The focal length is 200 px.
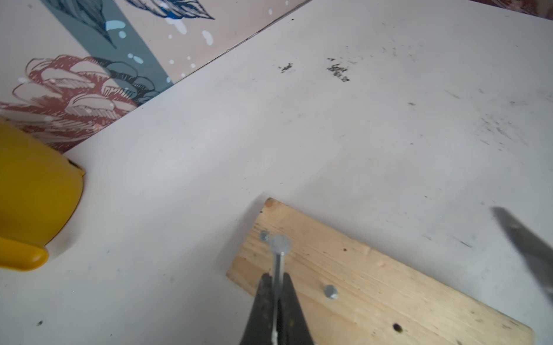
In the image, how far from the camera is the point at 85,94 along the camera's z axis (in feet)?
1.175

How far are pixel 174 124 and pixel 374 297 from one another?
1.167 ft

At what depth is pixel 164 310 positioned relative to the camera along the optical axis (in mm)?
207

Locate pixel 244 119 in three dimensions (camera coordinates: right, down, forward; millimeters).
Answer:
(-52, -80, 318)

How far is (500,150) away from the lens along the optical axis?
0.227m

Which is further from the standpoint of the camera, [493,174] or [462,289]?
[493,174]

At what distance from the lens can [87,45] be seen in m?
0.323

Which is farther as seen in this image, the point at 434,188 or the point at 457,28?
the point at 457,28

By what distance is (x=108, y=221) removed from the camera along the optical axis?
26.9 centimetres

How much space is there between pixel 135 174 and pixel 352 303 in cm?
32.5

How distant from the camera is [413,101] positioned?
0.279 m

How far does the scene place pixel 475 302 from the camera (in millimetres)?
139

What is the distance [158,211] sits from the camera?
26.4 centimetres

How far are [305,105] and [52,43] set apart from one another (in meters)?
0.404

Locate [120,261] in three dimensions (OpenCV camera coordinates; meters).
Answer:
(-0.189, 0.101, 0.239)

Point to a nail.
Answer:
(280, 253)

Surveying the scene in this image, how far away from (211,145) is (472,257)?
32.5 centimetres

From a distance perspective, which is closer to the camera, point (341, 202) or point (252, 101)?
point (341, 202)
